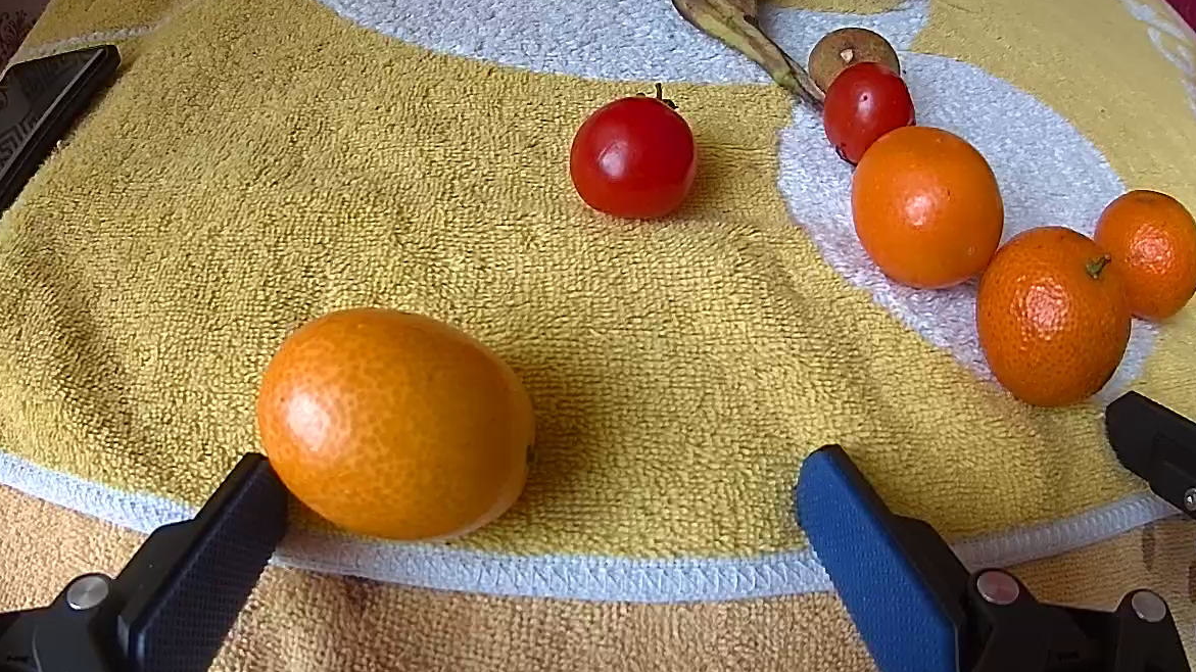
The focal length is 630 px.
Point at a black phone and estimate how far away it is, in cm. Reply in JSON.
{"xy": [38, 90], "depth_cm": 17.8}
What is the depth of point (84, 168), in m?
0.156
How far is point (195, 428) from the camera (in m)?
0.114
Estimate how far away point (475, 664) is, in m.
0.092
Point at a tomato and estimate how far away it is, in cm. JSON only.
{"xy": [634, 145], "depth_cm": 13.2}
